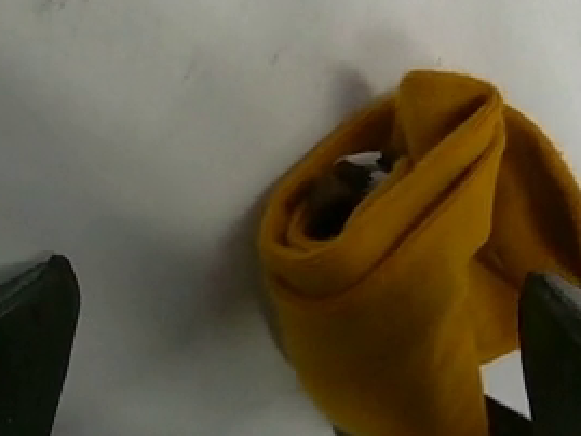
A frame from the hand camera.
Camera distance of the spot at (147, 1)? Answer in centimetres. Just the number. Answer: 14.9
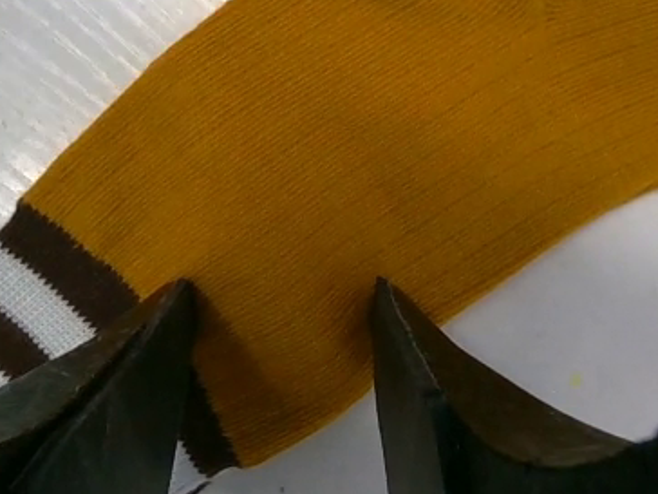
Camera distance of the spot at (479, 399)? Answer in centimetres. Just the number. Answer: 9.0
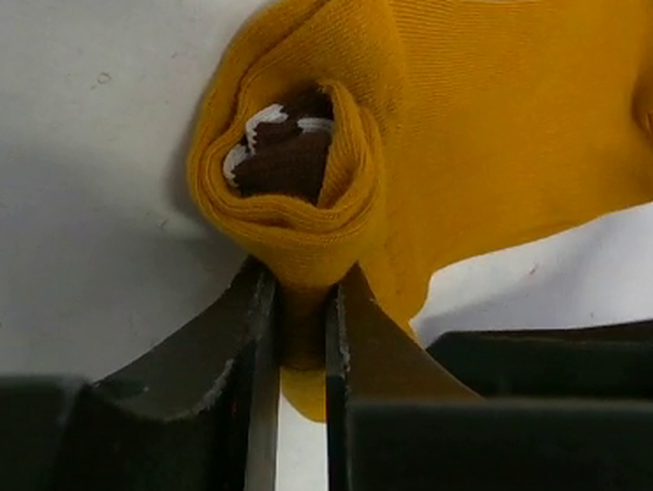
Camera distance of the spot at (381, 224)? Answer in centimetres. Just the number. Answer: 15.7
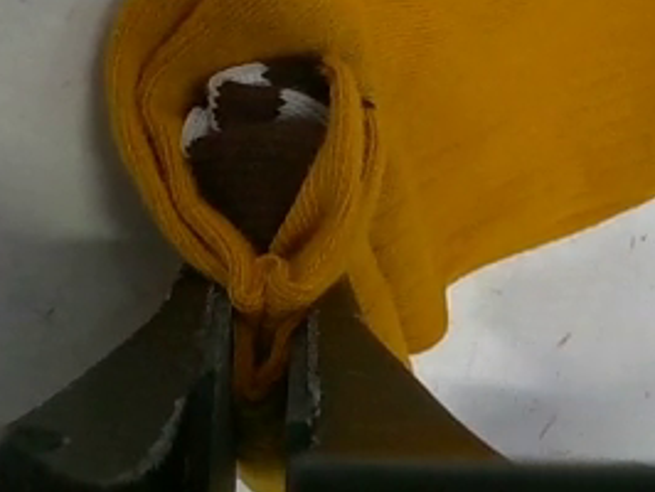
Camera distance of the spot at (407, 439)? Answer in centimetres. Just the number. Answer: 7.9
